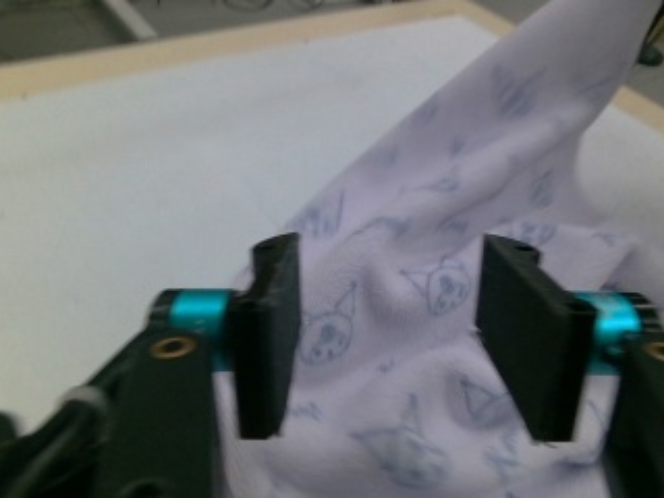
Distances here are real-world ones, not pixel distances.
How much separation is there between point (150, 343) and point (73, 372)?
0.400 ft

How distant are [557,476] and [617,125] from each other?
0.308 meters

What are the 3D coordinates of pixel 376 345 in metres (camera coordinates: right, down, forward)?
(0.018, 0.039, 0.183)

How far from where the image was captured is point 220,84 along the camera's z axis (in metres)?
0.303

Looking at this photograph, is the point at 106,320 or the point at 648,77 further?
the point at 648,77

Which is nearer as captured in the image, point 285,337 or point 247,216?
point 285,337

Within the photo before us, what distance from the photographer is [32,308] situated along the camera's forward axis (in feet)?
0.589

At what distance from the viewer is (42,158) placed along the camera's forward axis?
0.234 meters

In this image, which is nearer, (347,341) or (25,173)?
(347,341)

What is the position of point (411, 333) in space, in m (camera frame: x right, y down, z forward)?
(0.033, 0.035, 0.186)

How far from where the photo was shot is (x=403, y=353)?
182 mm

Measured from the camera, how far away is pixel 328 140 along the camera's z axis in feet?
0.920

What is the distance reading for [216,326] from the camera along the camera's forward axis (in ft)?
0.245

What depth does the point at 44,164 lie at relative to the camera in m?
0.231

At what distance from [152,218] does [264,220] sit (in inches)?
2.09

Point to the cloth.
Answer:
(447,208)

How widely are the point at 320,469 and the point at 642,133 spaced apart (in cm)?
37.2

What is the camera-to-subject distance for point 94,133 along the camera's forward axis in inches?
9.92
